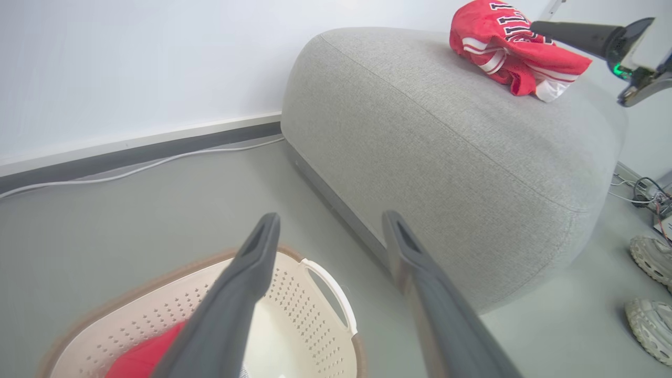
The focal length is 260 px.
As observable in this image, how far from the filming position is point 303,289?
0.343 meters

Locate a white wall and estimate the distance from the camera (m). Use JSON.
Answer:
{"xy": [131, 63], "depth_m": 0.441}

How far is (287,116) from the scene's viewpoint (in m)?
0.545

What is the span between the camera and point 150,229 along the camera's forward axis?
1.524ft

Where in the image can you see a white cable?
(159, 163)

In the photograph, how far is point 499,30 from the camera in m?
0.370

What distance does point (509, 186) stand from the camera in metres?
0.296

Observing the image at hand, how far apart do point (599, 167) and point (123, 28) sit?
75.5 cm

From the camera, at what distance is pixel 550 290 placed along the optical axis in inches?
24.37

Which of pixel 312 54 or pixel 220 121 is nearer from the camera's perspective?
pixel 312 54

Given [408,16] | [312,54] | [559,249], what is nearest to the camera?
[559,249]

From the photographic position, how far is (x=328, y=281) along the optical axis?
310 millimetres

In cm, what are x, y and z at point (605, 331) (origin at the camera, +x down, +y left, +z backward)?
(31.5, -63.5, -56.5)

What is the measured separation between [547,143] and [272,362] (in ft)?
1.625

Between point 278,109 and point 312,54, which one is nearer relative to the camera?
point 312,54

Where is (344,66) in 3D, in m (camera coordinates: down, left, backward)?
(-0.218, -0.011, -0.416)

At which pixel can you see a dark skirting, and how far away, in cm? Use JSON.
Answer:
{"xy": [131, 156], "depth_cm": 55.2}

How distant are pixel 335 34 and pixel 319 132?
0.173 metres

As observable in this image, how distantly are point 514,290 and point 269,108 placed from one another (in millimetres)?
690

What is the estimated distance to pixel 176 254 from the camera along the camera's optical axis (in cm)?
45.0
